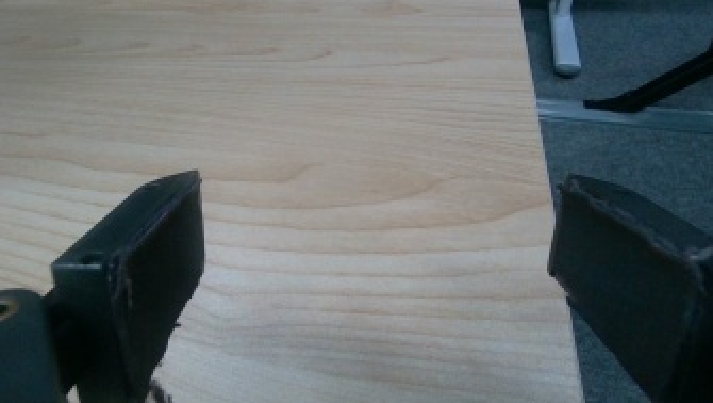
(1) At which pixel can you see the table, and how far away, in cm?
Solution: 445,79, 23.6cm
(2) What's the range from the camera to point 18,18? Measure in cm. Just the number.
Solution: 31.7
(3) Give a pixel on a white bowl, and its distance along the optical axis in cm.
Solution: Can't see any white bowl.
